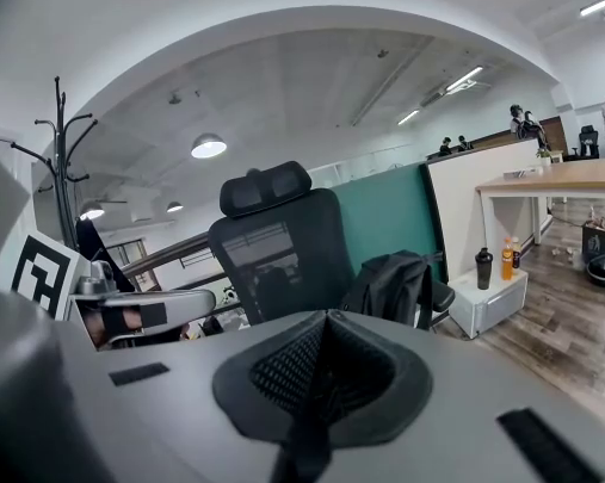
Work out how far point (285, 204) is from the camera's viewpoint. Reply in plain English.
That's 27.1 in.
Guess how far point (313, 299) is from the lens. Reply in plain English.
It's 25.8 in away.
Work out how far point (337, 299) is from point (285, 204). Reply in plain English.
Around 16.3 in.
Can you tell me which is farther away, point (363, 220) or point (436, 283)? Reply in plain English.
It would be point (363, 220).
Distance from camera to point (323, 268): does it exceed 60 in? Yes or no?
No
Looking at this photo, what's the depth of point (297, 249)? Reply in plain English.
That's 26.3 in.
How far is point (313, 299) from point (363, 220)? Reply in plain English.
approx 16.5 in
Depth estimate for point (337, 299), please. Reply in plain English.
Looks like 26.0 in.
